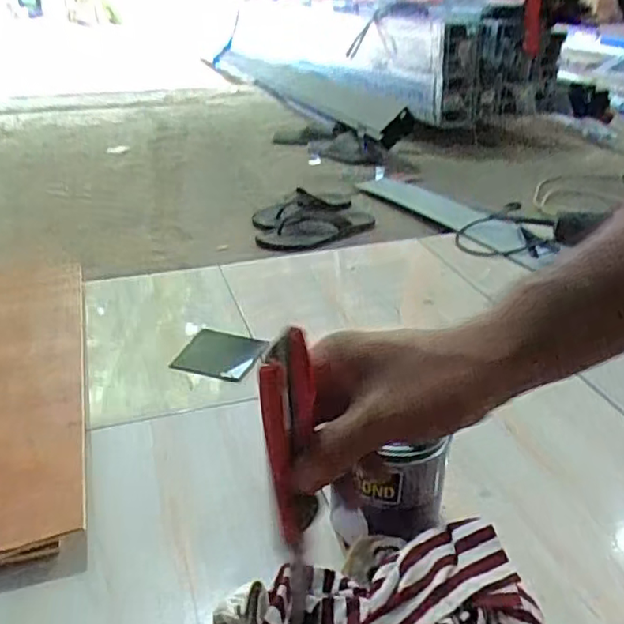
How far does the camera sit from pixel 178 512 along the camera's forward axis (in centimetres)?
64.0

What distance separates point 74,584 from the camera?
1.802 ft

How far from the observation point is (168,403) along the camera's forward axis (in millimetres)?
765

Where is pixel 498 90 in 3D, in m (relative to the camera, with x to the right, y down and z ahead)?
(0.560, -0.664, 1.834)

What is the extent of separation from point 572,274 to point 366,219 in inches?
41.53

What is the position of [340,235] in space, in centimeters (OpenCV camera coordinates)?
(6.0, -15.8, 126.9)

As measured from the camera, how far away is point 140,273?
1.11 m

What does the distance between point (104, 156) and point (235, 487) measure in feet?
4.95

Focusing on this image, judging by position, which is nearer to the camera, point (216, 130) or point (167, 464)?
point (167, 464)

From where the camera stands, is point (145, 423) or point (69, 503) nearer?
point (69, 503)

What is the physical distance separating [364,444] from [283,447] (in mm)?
42

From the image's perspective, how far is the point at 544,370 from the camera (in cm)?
34.2

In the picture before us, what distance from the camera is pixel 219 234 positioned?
1344 millimetres

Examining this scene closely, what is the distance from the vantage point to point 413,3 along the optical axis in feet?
7.14

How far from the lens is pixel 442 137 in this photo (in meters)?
1.86

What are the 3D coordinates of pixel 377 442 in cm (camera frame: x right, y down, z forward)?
(3.3, 6.7, 31.4)

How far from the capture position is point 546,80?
6.315ft

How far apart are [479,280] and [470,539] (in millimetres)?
624

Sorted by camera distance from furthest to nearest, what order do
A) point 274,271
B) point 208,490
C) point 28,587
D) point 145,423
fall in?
1. point 274,271
2. point 145,423
3. point 208,490
4. point 28,587

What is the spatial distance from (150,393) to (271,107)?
2.03 meters

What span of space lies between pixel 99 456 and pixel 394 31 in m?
2.01

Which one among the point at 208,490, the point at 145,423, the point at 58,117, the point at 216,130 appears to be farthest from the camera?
the point at 58,117

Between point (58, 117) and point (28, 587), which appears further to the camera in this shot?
point (58, 117)
